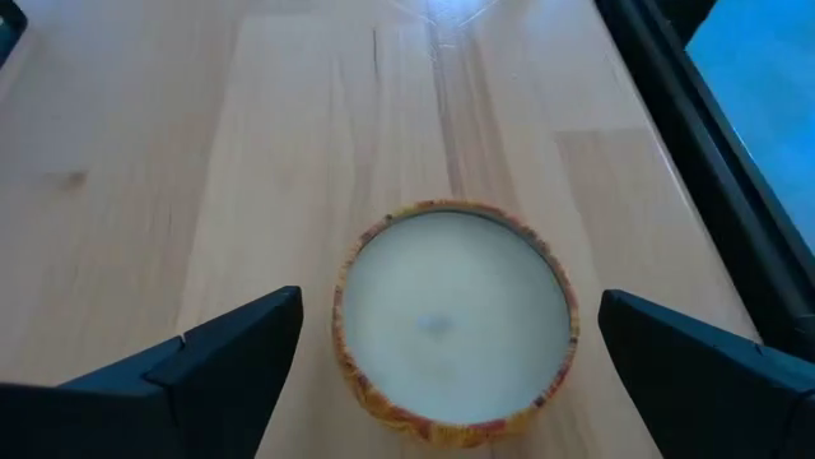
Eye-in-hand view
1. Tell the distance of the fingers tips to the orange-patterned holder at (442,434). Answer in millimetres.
32
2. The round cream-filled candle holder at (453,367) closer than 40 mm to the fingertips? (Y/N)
Y
